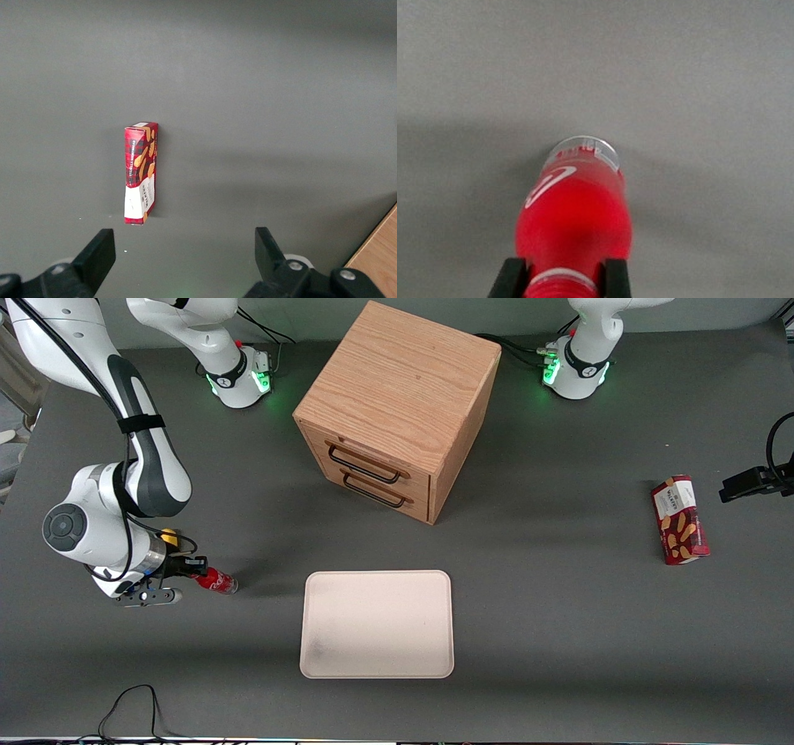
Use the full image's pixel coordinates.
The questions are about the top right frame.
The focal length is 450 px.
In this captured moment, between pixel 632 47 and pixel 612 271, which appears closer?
pixel 612 271

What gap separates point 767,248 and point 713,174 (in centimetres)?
6.4

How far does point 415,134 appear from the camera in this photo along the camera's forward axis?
29.3 centimetres

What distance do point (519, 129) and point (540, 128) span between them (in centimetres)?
1.4

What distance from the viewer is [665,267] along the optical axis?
0.310 metres

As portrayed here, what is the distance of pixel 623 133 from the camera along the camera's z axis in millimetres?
291

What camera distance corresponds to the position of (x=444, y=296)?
0.317m

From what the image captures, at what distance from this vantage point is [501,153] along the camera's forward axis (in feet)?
0.968

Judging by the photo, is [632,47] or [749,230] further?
[749,230]

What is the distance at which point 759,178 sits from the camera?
0.972 feet

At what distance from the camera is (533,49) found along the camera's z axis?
0.920 ft

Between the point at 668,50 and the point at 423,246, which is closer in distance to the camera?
the point at 668,50

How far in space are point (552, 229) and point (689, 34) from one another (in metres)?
0.171

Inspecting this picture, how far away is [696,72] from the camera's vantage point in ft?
0.927

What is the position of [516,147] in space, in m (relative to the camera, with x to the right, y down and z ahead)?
(-0.052, -0.001, 0.294)

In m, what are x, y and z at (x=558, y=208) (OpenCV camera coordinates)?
(-0.014, 0.023, 0.171)

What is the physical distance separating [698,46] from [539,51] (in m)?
0.101
